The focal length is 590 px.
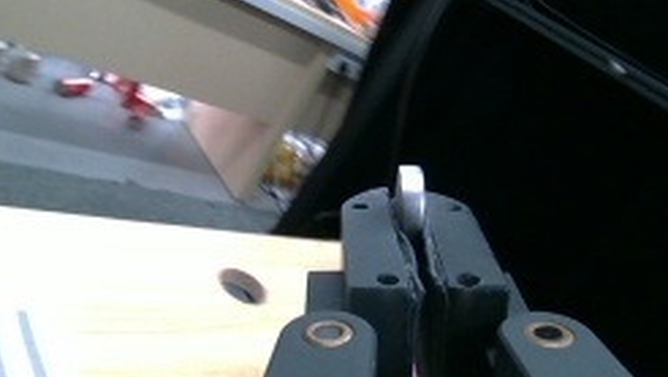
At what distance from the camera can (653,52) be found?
1.290 metres

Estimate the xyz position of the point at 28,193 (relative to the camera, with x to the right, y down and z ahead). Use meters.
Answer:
(-0.821, 0.016, 1.604)

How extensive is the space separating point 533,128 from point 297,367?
1.462 meters

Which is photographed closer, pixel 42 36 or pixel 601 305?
pixel 601 305

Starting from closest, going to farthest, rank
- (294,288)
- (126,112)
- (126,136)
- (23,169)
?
(294,288) < (23,169) < (126,136) < (126,112)

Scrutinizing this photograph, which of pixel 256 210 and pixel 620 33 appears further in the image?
pixel 256 210

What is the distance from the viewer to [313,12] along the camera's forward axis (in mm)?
1882

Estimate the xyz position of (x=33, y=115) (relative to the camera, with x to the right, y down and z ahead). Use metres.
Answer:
(-0.982, -0.239, 1.962)

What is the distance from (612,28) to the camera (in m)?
1.358

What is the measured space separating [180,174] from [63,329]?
70.70 inches

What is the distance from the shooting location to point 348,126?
5.601ft

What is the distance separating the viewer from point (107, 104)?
2.331 metres

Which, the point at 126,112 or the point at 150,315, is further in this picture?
the point at 126,112

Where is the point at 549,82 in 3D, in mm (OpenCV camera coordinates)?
(522, -255, 1418)

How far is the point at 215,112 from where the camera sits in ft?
7.948

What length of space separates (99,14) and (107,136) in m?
0.628

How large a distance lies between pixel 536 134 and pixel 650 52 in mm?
300

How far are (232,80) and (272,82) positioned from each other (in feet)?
0.482

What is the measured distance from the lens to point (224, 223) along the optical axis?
203.4cm

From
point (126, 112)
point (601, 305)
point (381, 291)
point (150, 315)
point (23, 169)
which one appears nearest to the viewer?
point (381, 291)

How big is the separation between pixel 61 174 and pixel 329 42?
930 mm

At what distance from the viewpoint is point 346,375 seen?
0.208 feet

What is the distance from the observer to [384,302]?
80 millimetres
